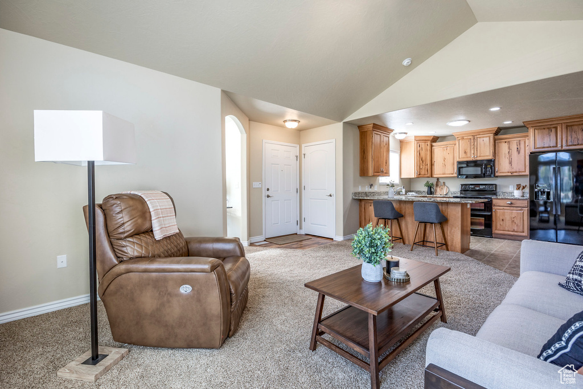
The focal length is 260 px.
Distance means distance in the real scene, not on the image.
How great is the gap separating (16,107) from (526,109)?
21.1ft

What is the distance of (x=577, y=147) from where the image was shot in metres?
4.36

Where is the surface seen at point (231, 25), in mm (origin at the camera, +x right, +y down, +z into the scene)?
(-591, -1665, 2535)

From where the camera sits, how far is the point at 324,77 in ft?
12.1

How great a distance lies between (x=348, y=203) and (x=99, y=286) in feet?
14.2

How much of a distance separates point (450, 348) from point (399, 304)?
4.02ft

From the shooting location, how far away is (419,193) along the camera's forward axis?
7.31 m

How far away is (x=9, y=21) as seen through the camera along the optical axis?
2057mm

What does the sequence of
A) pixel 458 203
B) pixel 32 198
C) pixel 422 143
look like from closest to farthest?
pixel 32 198, pixel 458 203, pixel 422 143

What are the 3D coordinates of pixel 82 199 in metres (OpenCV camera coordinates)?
(-2.00, 0.04, 2.46)

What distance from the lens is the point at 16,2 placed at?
1.95 metres

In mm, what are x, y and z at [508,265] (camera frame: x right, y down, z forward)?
(2986, 973, 3549)

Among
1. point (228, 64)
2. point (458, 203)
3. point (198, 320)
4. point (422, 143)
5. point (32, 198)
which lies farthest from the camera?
point (422, 143)

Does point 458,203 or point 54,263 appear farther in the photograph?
point 458,203

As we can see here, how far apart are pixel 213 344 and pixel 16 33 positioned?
296 centimetres

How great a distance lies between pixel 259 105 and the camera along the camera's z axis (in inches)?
159

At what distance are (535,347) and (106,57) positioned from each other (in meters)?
3.76

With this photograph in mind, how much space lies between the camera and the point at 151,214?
2104 millimetres

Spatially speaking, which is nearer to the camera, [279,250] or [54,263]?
[54,263]

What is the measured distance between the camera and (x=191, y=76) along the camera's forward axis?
3.06 metres

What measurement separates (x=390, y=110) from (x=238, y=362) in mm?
4198

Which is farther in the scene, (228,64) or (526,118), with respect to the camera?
(526,118)

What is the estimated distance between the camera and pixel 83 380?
1.47m
